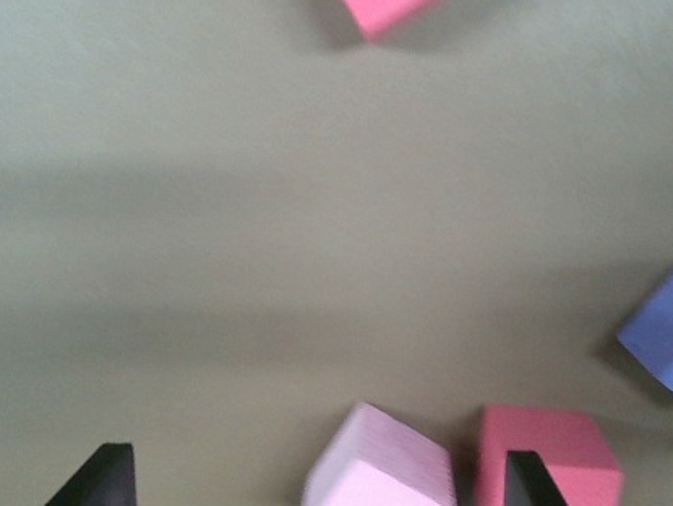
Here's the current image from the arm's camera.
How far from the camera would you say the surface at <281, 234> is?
35.4 cm
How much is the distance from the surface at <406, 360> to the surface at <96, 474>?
24.9 cm
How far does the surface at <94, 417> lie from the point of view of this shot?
39.1 cm
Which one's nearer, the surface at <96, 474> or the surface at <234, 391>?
The surface at <96, 474>
